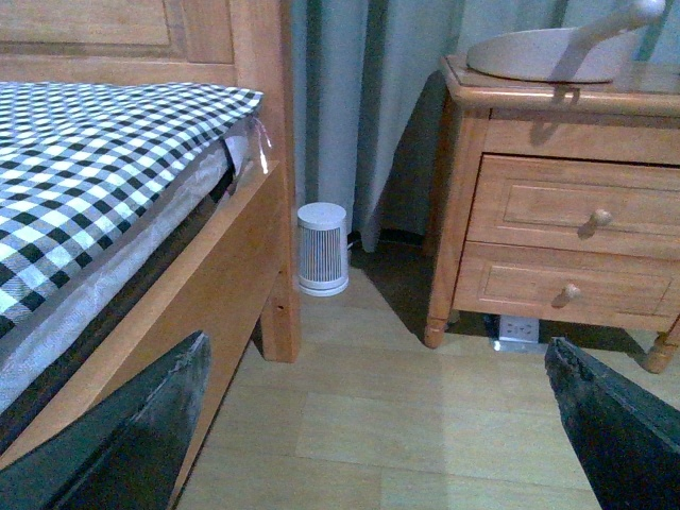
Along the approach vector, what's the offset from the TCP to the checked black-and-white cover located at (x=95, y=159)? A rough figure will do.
210 millimetres
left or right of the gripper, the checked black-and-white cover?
left
